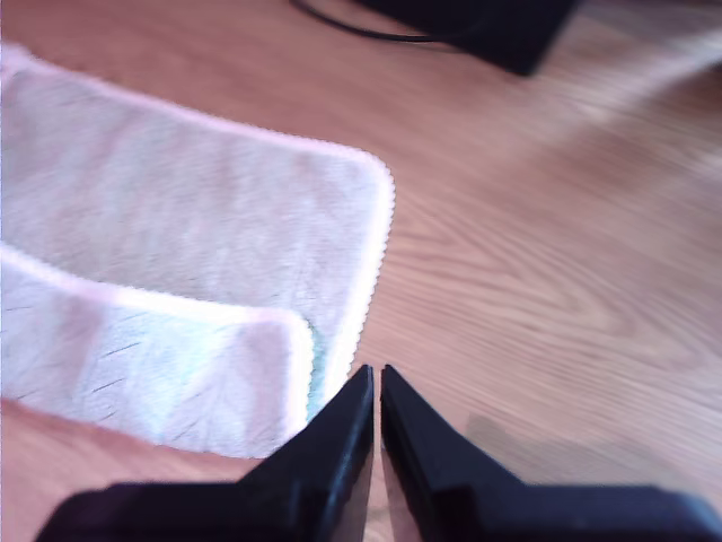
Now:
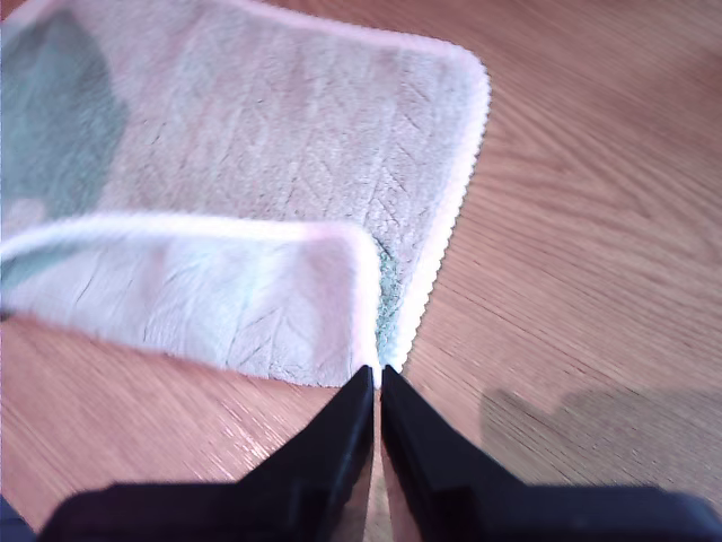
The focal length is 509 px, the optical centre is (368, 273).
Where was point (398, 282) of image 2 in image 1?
[323, 354]
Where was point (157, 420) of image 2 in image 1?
hidden
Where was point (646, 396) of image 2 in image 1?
[536, 424]
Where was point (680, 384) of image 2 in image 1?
[560, 411]
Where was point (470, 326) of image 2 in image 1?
hidden
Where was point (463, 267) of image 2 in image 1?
[376, 331]
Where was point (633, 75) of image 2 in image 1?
[492, 166]
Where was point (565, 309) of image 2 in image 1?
[464, 359]
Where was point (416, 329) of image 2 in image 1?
hidden
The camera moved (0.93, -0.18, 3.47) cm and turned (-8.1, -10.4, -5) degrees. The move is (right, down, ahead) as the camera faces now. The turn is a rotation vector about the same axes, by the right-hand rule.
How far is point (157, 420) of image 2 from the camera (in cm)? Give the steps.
Same point in image 1: hidden, so can't triangulate
Estimated depth ≈ 23.8 cm
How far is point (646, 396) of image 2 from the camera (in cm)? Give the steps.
Same point in image 1: (536, 424)
Lens distortion: small
With the camera's turn undone = (536, 424) rotated by (8.1, 10.4, 5) degrees = (626, 375)
Shift in y = 375 - 396 = -21 px
Pixels from centre = 375 - 273 = 102 px
Depth = (focal length × move down - pixels from centre × move ahead) / shift = (509 × (-0.18) - 102 × 3.47) / (-21) = (-91.62 - 353.94) / (-21) = -445.56 / (-21) = 21.2 cm
